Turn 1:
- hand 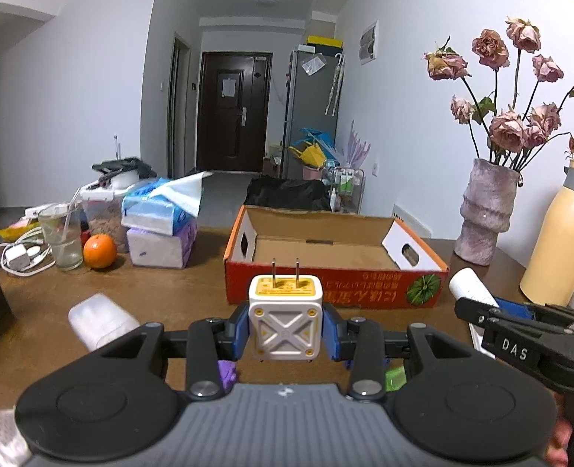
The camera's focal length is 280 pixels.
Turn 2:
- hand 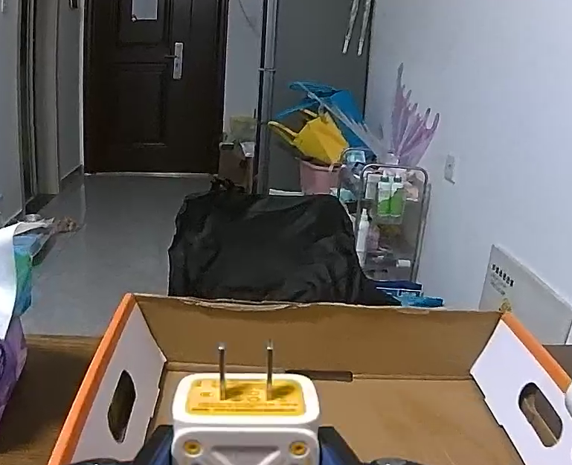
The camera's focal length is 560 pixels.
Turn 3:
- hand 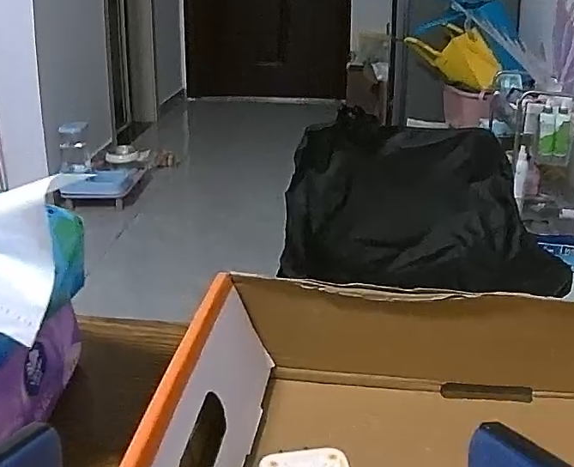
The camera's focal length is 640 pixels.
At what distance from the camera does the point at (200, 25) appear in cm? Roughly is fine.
439
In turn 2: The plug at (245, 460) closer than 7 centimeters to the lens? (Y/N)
N
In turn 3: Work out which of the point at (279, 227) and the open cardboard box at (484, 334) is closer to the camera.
open cardboard box at (484, 334)
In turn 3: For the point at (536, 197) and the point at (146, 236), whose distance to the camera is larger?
point at (146, 236)
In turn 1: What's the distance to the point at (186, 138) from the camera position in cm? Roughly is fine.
380
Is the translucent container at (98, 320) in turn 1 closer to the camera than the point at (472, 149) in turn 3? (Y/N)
Y
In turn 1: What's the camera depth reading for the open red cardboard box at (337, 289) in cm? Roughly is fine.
37
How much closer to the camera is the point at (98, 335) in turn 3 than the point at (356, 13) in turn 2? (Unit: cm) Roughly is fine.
235
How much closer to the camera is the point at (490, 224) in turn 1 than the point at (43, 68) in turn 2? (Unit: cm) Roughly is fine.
302
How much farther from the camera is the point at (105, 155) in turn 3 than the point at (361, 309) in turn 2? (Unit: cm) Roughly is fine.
250
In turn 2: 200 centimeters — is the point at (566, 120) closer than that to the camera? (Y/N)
Y
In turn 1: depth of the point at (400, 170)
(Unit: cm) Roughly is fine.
150
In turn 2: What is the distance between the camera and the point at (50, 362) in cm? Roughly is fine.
45
